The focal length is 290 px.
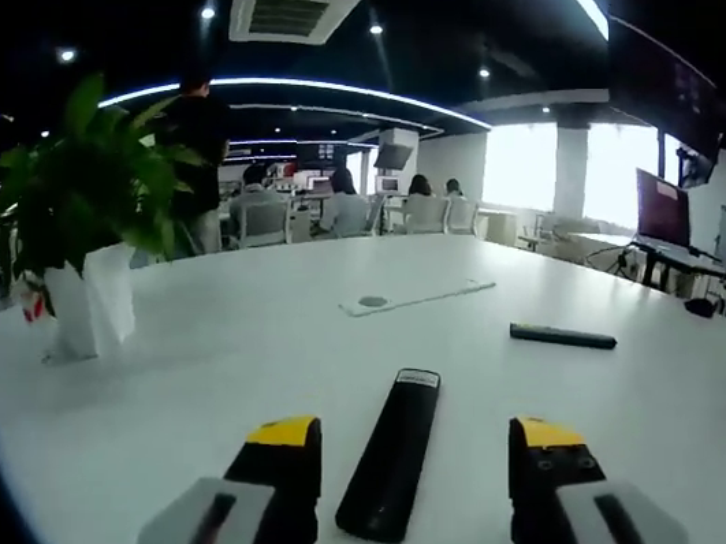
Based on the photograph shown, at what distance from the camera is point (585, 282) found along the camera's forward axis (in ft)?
1.742

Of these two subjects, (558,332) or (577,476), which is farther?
(558,332)

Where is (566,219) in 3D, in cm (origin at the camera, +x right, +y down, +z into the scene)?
(311.8, -90.2, 361.9)

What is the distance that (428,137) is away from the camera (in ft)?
19.723

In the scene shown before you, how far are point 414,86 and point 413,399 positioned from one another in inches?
188.75

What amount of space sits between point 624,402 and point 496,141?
223.12 inches

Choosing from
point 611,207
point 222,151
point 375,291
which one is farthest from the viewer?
point 611,207

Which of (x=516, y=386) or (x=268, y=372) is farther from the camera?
(x=268, y=372)

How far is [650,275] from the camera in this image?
0.617m

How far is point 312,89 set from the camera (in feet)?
13.353

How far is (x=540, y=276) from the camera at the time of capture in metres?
0.567

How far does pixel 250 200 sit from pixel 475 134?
15.330 feet

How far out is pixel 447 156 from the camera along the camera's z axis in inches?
220.54

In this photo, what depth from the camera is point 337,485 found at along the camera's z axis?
0.137 meters

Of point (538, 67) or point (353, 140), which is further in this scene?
point (353, 140)

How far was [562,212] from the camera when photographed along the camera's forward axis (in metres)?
3.722

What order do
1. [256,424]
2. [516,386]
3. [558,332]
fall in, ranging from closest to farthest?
1. [256,424]
2. [516,386]
3. [558,332]

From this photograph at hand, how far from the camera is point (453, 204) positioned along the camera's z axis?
9.751 feet

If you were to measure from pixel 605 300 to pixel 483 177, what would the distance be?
5.241 meters

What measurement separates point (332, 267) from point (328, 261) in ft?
0.189

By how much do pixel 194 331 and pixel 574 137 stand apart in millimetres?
5174

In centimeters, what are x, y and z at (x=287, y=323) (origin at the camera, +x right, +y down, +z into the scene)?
(-9.8, 6.4, 35.9)

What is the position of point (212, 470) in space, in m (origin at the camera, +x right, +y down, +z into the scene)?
(-0.107, 0.125, 0.138)
